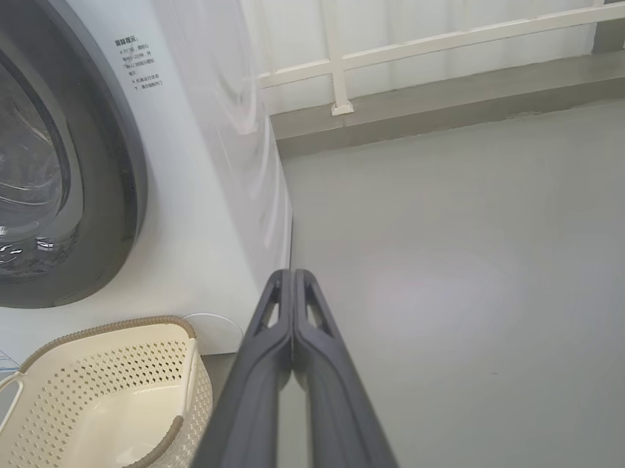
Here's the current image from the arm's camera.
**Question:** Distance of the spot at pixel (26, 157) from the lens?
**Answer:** 15.2 in

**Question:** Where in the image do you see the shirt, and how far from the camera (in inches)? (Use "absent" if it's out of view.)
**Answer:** absent

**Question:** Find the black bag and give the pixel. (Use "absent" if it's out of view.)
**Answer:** absent

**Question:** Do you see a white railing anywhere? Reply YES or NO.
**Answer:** YES

